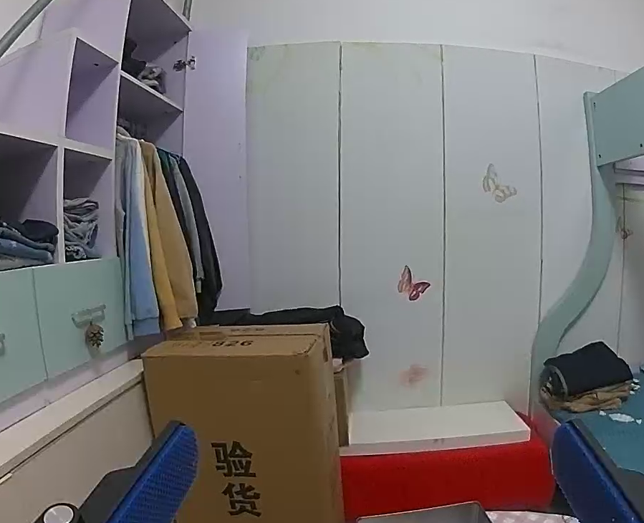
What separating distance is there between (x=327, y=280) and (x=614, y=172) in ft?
4.164

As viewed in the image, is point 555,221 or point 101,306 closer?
point 101,306

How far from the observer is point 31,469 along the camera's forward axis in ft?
1.934

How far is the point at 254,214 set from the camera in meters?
1.708

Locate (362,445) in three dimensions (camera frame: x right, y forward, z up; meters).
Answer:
(0.125, 1.384, -0.613)

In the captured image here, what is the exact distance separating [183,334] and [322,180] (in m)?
0.792

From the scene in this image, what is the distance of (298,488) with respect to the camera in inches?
39.05

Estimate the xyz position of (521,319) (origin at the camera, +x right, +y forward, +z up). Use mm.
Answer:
(790, 1628, -226)

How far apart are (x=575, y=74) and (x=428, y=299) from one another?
1176 mm

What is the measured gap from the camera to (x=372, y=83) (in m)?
1.648

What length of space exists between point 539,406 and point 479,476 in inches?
16.65

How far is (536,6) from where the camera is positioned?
1564 millimetres

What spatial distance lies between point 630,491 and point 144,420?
1.135m

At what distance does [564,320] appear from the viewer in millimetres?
1581

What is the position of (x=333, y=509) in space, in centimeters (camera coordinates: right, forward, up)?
(1.5, 102.7, -64.1)

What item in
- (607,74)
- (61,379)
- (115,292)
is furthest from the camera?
(607,74)

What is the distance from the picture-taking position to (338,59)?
165.8cm

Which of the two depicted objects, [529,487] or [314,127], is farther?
[314,127]

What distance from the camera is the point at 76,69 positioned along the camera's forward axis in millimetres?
1076

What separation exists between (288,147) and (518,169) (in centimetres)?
90.5

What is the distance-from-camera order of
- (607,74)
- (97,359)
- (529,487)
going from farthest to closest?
1. (607,74)
2. (529,487)
3. (97,359)

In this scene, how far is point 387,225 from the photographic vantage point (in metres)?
1.668

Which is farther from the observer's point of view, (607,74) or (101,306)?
(607,74)
